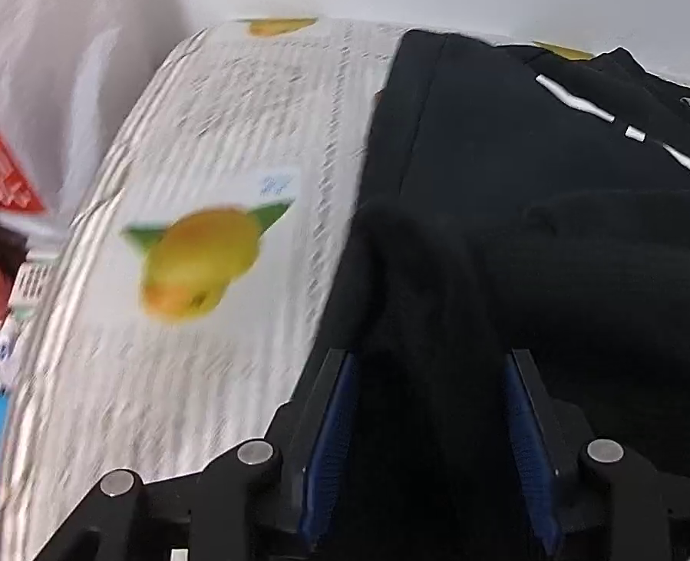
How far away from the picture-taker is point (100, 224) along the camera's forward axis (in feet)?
0.699

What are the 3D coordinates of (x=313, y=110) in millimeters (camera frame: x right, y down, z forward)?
(-20, -97, 262)

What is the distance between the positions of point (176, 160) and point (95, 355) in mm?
113

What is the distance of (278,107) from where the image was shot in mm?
264

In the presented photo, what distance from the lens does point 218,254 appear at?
7.92 inches

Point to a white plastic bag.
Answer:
(15, 18)

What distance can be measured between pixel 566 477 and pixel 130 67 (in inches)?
15.29

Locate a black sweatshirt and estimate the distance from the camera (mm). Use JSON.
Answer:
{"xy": [629, 202], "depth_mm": 190}

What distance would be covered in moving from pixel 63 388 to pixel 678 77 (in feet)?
1.721

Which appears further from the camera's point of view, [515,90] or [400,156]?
[515,90]

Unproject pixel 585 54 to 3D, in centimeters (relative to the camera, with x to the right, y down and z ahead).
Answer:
(20.1, -19.4, 33.5)

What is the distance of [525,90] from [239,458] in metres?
0.244

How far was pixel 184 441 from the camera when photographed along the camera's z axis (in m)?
0.156

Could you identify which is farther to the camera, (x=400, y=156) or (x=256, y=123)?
(x=256, y=123)

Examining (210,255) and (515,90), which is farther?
(515,90)

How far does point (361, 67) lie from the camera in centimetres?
29.3

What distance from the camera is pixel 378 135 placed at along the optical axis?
22.0 centimetres

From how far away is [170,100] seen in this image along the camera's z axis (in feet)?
0.888

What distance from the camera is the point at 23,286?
0.364 meters

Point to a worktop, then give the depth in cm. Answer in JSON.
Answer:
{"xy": [222, 140], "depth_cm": 24.6}
